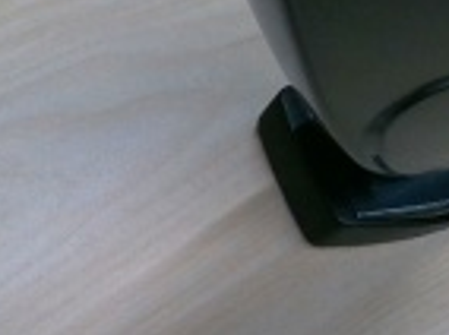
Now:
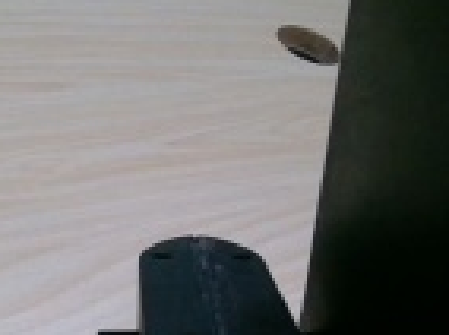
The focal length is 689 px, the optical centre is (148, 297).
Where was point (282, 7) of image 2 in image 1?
out of view
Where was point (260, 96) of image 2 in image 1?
out of view
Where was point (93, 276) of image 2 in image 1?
out of view
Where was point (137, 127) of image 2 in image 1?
out of view
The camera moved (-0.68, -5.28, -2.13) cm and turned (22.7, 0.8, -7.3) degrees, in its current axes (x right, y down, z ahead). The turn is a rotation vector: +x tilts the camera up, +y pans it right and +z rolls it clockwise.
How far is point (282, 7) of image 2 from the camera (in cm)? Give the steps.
In image 1: out of view, so can't triangulate
Depth by eye ≈ 51.7 cm
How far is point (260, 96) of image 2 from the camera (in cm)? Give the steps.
In image 1: out of view, so can't triangulate
Depth by eye ≈ 42.4 cm
